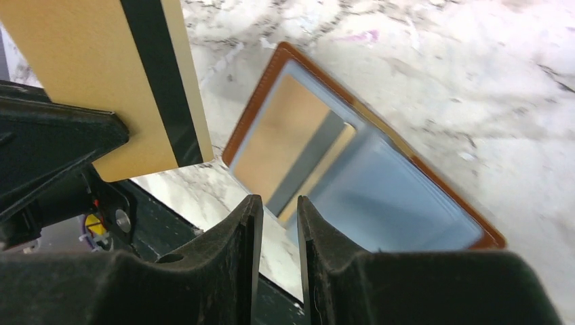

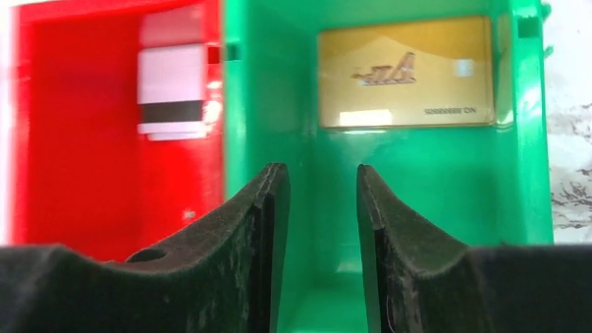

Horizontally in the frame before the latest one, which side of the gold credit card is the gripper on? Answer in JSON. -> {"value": "right"}
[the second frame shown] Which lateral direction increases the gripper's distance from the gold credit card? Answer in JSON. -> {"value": "left"}
